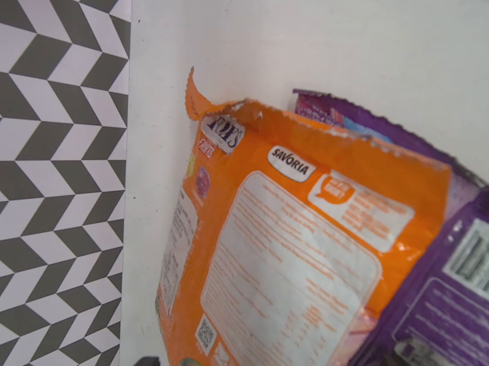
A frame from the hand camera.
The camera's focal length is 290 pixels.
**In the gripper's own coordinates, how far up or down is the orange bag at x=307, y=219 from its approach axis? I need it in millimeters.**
Go 42 millimeters up.

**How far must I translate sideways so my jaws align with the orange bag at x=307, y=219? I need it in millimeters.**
Approximately 16 millimeters to the right.

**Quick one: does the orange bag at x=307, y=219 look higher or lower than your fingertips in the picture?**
The orange bag at x=307, y=219 is higher in the picture.

